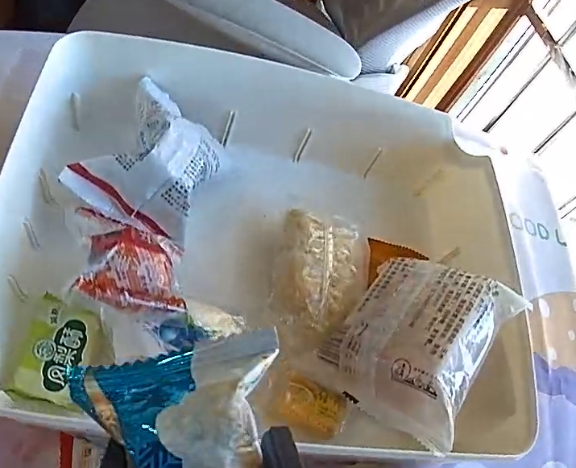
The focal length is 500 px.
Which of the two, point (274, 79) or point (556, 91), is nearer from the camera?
point (274, 79)

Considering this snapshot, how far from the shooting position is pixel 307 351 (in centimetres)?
29.1

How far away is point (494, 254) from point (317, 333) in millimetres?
140

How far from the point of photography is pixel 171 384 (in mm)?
106

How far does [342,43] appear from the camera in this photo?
495mm

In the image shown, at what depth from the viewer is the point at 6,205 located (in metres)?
0.230

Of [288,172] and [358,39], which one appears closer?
[288,172]

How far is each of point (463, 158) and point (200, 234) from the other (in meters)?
0.215

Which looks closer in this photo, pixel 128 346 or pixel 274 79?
pixel 128 346

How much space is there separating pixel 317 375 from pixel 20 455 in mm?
182

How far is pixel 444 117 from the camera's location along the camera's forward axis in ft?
1.187

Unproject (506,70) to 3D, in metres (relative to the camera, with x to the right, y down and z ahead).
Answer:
(0.397, -0.301, 0.797)

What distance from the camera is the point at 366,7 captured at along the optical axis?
0.673m

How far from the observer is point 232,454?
0.097m

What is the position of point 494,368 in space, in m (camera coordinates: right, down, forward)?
(0.139, 0.082, 0.299)

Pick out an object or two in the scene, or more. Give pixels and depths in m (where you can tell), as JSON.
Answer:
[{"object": "white bin", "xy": [479, 151]}, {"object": "clear wrapped bun", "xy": [427, 337]}, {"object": "green packet", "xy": [56, 357], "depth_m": 0.248}]

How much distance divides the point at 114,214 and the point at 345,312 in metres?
0.155

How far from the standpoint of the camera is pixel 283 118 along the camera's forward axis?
0.365 m
